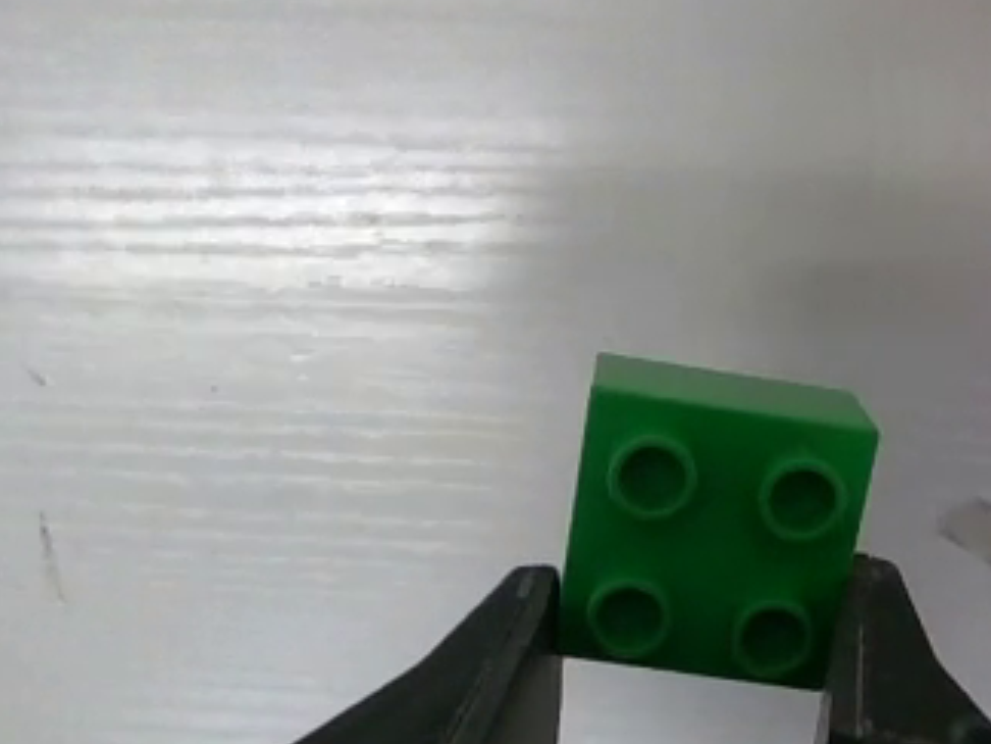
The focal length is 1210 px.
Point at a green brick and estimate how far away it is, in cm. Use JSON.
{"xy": [720, 491], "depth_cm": 12.9}
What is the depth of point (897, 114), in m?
0.198
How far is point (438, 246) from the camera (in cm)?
20.2
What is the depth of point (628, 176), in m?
0.200
